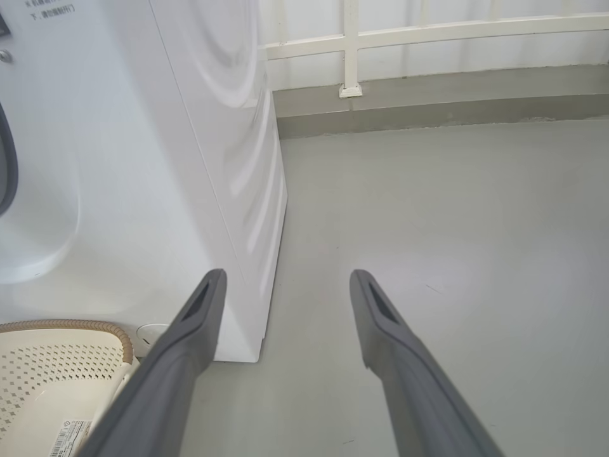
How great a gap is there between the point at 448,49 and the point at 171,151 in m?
1.166

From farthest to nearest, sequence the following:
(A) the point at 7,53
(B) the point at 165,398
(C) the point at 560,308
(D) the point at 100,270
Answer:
1. (C) the point at 560,308
2. (D) the point at 100,270
3. (A) the point at 7,53
4. (B) the point at 165,398

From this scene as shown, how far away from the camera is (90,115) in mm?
199

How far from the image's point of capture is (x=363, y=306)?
9.2 centimetres

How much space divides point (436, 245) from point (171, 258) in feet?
1.656

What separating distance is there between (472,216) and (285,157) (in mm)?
538

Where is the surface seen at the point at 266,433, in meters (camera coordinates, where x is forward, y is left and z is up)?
(0.384, 0.050, -0.270)

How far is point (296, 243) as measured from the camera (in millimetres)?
666

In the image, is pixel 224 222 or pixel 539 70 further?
pixel 539 70

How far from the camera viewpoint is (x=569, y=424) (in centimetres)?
36.6

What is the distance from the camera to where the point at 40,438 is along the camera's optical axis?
15.31 inches

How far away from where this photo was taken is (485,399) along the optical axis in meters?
0.397

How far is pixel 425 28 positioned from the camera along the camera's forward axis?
97.3 cm

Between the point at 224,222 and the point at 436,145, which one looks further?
the point at 436,145

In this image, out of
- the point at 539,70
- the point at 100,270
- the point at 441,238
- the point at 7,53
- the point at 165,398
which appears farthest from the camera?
the point at 539,70

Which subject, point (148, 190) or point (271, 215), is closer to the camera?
point (148, 190)

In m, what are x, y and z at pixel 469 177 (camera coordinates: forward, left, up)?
(0.777, -0.388, 0.118)

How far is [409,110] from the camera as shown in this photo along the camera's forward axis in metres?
0.975

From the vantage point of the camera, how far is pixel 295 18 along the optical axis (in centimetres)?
100.8

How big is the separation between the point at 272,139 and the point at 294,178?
0.896 feet

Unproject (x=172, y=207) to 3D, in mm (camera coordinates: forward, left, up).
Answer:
(245, 107, 17)

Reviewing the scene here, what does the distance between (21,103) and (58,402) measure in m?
0.461

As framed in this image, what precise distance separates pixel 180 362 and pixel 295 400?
0.406 meters
